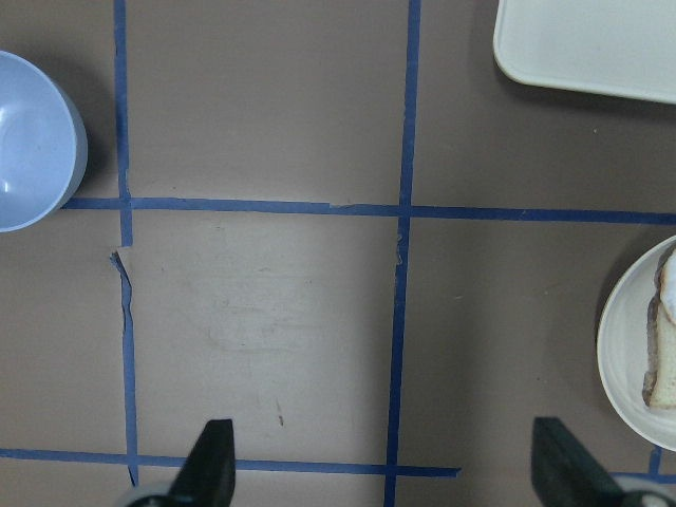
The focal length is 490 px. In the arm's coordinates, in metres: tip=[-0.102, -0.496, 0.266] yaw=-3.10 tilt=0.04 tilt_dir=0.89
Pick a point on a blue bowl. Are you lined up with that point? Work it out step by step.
Blue bowl: at (32, 137)
Where the gripper would land: (362, 279)
Gap right in the picture: about -0.280 m
Gap up in the picture: about 0.125 m
Picture right, in the arm's axes = (cos(yaw), sin(yaw)) = (cos(-3.10), sin(-3.10)) = (-0.999, -0.042)
Picture up, in the arm's axes = (-sin(yaw), cos(yaw)) = (0.042, -0.999)
Move = gap right * picture right + gap up * picture up = -0.280 * (-0.999, -0.042) + 0.125 * (0.042, -0.999) = (0.285, -0.113) m
Goal = tip + move = (-0.102, -0.496) + (0.285, -0.113) = (0.183, -0.609) m
Length of the move = sqrt(0.285^2 + (-0.113)^2) = 0.307 m
Lined up (within 0.02 m)? 0.307 >= 0.02, so no
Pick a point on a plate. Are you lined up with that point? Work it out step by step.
Plate: at (625, 359)
Where the gripper would land: (362, 279)
Gap right in the picture: about 0.231 m
Gap up in the picture: about -0.072 m
Picture right, in the arm's axes = (cos(yaw), sin(yaw)) = (cos(-3.10), sin(-3.10)) = (-0.999, -0.042)
Picture up, in the arm's axes = (-sin(yaw), cos(yaw)) = (0.042, -0.999)
Move = gap right * picture right + gap up * picture up = 0.231 * (-0.999, -0.042) + (-0.072) * (0.042, -0.999) = (-0.234, 0.062) m
Goal = tip + move = (-0.102, -0.496) + (-0.234, 0.062) = (-0.336, -0.434) m
Length of the move = sqrt((-0.234)^2 + 0.062^2) = 0.242 m
Lined up (within 0.02 m)? 0.242 >= 0.02, so no
